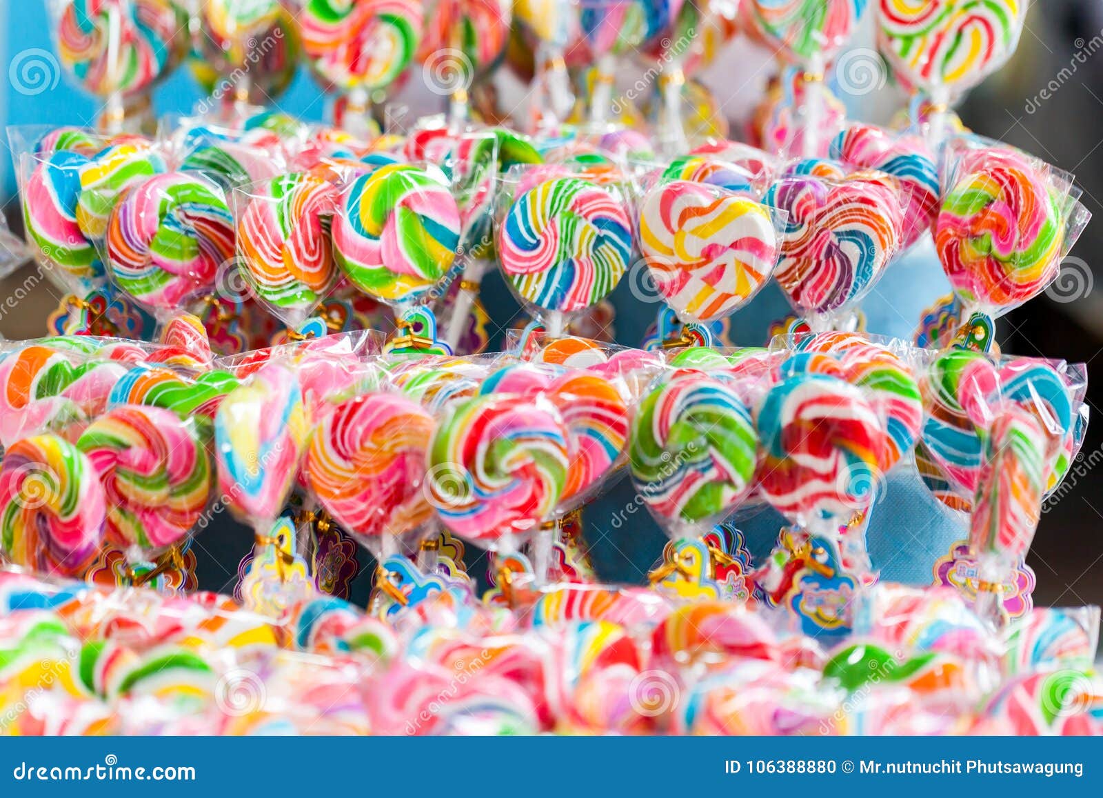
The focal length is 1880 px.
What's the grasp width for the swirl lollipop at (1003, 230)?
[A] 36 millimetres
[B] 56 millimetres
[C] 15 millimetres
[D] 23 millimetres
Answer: B
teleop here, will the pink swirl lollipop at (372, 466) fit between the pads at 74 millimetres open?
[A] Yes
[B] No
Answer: A
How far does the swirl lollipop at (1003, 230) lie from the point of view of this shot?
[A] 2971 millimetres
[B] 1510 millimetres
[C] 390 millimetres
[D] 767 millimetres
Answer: D
